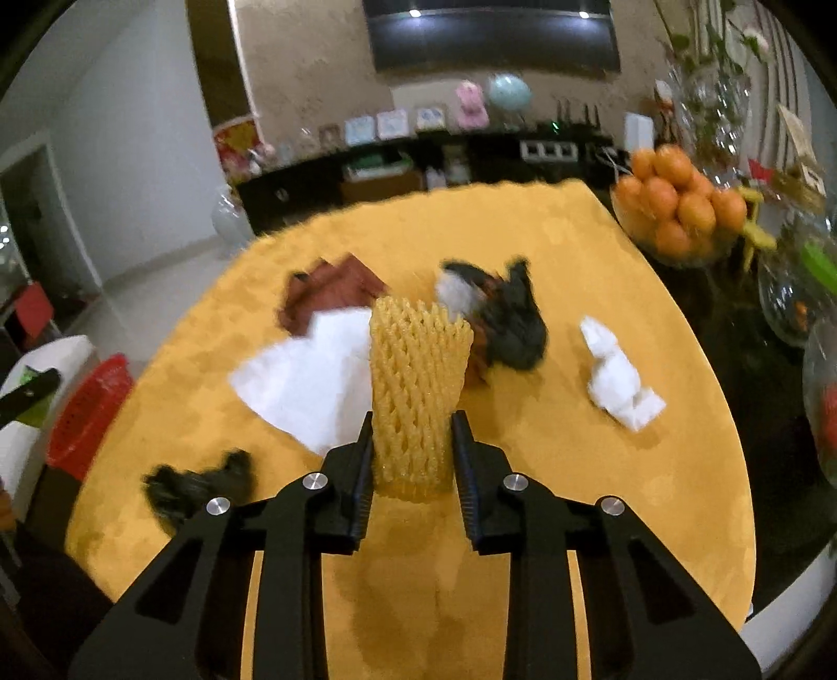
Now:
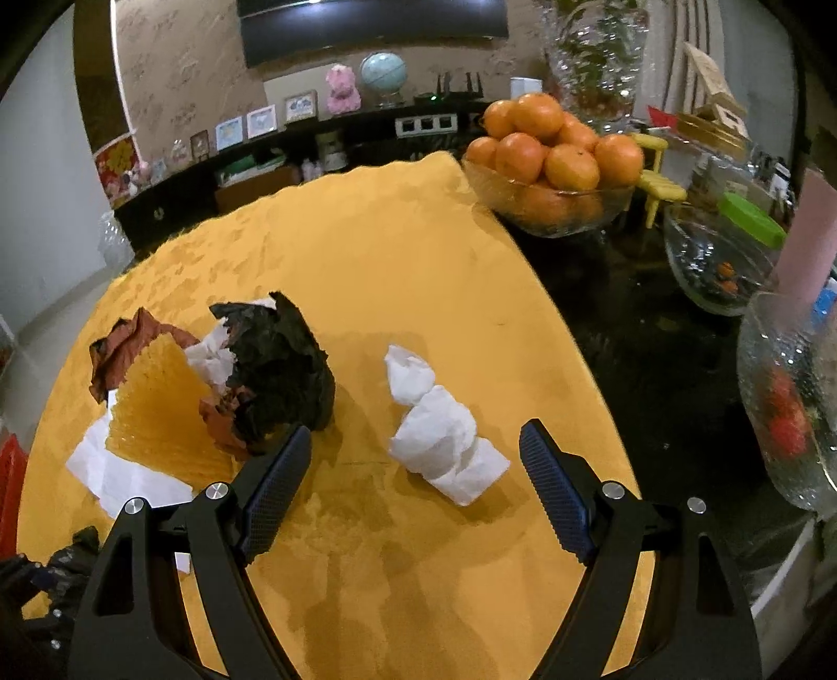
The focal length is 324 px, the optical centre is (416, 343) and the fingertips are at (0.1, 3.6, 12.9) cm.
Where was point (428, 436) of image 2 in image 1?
[612, 381]
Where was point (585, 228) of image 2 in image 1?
[701, 264]
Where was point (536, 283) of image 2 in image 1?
[671, 299]
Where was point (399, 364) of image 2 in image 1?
[592, 330]
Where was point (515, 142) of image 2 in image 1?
[656, 185]
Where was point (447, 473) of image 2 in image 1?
[624, 407]
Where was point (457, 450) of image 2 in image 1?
[631, 393]
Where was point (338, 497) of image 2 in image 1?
[544, 421]
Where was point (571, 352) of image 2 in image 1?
[698, 352]
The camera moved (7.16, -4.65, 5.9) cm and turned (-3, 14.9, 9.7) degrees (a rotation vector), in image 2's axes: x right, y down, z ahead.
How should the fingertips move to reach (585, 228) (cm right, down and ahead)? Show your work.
Match in image 1: (701, 264)
Lens distortion: too large to triangulate
Depth: about 27.1 cm
Right of the camera: about 16.6 cm
Down from the camera: about -11.3 cm
From the fingertips = (right, down, depth) - fingertips = (16.6, -11.3, 27.1) - (0.1, 3.6, 12.9) = (16.5, -14.9, 14.2) cm
Would the fingertips close on that exact spot? no
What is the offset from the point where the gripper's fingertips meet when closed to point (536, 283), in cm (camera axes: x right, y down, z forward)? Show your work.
Match in image 1: (671, 299)
Lens distortion: too large to triangulate
Depth: about 22.2 cm
Right of the camera: about 8.8 cm
Down from the camera: about -4.4 cm
From the fingertips = (right, down, depth) - fingertips = (8.8, -4.4, 22.2) - (0.1, 3.6, 12.9) = (8.7, -8.0, 9.3) cm
Would the fingertips close on that exact spot? no
